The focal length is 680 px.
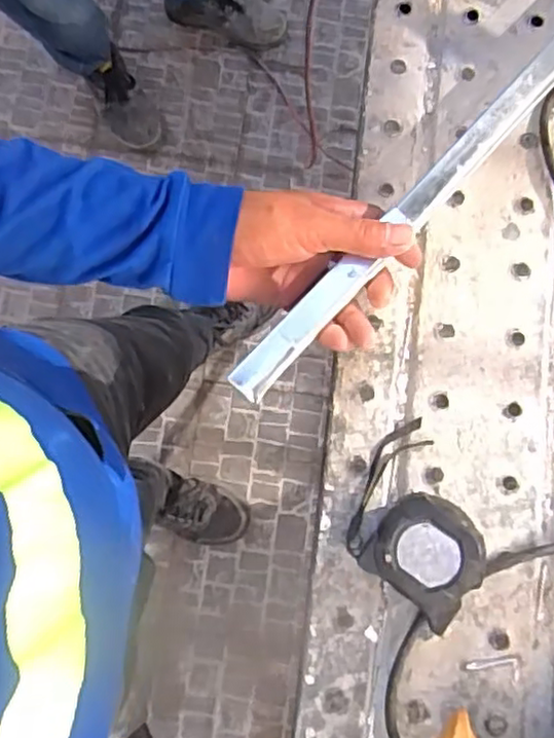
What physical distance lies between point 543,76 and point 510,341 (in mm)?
180

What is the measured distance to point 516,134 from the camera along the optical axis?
48.8cm

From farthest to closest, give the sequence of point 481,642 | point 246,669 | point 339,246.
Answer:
point 246,669, point 481,642, point 339,246

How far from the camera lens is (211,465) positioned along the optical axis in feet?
4.564

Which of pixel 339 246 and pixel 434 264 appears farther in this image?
pixel 434 264

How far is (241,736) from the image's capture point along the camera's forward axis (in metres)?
1.303

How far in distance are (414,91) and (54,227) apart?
0.298m

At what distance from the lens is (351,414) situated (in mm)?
484

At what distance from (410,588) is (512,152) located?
317 mm

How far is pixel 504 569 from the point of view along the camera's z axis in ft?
1.519

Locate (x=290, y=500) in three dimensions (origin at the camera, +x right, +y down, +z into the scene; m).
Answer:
(0.030, 0.246, 1.372)

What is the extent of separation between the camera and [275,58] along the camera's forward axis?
1.495 metres

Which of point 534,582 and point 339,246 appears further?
point 534,582

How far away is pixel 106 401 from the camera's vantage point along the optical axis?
1.997 feet

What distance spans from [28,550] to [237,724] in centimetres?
115.7

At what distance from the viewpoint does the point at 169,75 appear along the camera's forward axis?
4.924 feet

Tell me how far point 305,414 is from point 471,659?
0.935 meters

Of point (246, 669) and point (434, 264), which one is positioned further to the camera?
point (246, 669)

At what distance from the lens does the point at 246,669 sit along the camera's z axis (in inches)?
51.19

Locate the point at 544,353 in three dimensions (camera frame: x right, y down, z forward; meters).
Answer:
(0.191, -0.014, 0.479)

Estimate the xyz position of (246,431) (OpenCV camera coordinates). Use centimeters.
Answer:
(-5.8, 11.4, 138.9)

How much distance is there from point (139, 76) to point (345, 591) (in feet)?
4.463

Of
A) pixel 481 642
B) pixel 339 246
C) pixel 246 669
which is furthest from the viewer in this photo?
pixel 246 669
